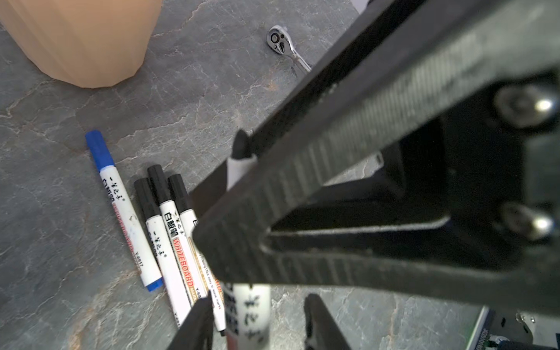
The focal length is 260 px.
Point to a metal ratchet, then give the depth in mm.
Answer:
(282,43), 363 mm

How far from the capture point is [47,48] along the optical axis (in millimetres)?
173

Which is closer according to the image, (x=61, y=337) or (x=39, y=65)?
(x=61, y=337)

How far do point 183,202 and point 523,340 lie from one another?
509 millimetres

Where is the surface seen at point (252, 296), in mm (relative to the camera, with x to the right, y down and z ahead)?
(-8, 31, 73)

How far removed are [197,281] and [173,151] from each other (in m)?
0.119

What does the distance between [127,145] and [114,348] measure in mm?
155

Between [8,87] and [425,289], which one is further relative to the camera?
[8,87]

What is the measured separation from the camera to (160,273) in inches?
8.18

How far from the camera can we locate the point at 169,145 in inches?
10.01

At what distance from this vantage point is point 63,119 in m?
0.213

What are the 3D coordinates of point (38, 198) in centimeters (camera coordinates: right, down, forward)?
(-19.1, 1.7, 18.9)

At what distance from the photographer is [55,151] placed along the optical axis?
0.667 ft

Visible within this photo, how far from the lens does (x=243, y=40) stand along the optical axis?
352 mm

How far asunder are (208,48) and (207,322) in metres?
0.315

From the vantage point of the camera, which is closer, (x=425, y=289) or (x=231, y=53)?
(x=425, y=289)

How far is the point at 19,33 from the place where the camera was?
0.541 ft

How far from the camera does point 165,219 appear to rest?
0.220 metres

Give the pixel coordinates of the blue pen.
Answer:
(122, 208)
